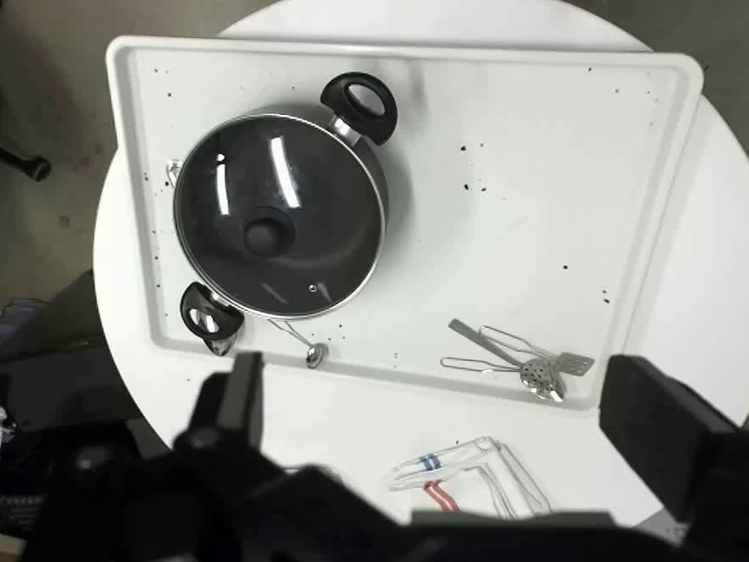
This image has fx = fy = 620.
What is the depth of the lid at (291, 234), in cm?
72.6
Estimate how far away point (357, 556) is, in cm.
8.1
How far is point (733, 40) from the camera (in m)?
1.275
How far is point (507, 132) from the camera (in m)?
0.702
